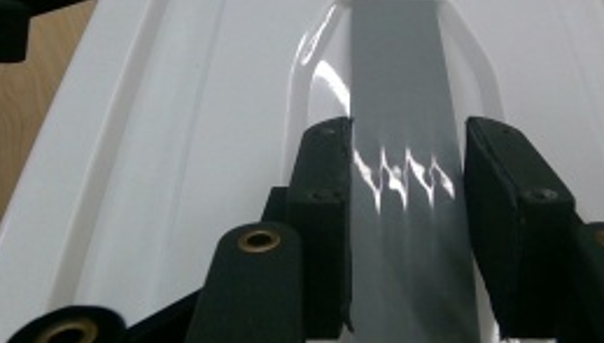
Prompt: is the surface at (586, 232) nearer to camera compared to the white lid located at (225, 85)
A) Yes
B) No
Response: A

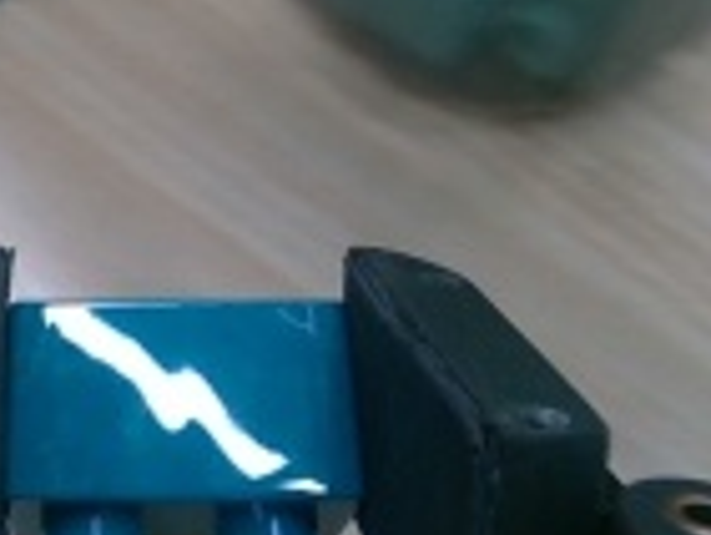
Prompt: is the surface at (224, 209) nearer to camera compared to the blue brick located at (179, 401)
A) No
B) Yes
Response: A

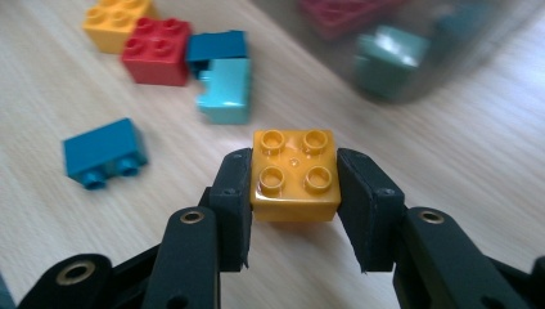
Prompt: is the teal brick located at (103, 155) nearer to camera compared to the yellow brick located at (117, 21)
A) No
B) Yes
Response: B

